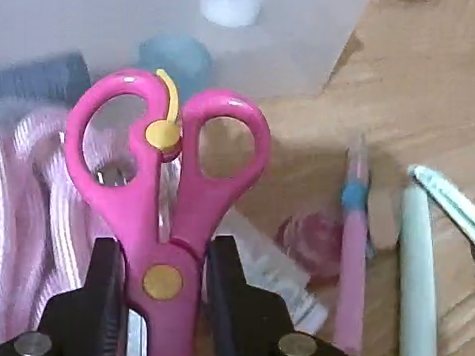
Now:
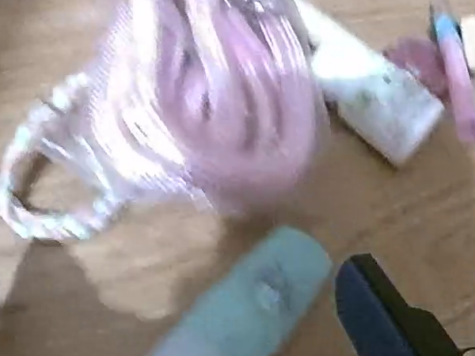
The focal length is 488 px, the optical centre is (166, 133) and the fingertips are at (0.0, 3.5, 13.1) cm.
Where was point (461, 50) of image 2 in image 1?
[364, 227]
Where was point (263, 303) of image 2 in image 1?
out of view
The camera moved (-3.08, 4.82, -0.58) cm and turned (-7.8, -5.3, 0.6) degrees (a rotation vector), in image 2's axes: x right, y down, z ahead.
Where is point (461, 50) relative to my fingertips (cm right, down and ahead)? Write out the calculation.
In image 1: (364, 227)
Lens distortion: too large to triangulate
Estimated depth ≈ 18.0 cm
Right of the camera ≈ 12.7 cm
Down from the camera ≈ -3.6 cm
From the fingertips = (right, down, depth) - fingertips = (12.7, -3.6, 18.0) - (0.0, 3.5, 13.1) = (12.7, -7.1, 4.9) cm
Is that point where the fingertips would close? no
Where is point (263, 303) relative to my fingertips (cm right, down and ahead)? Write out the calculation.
In image 1: out of view, so can't triangulate
Estimated depth ≈ 12.0 cm
Right of the camera ≈ 2.5 cm
Down from the camera ≈ 4.5 cm
From the fingertips = (right, down, depth) - fingertips = (2.5, 4.5, 12.0) - (0.0, 3.5, 13.1) = (2.5, 1.0, -1.1) cm
Is that point where the fingertips would close? maybe
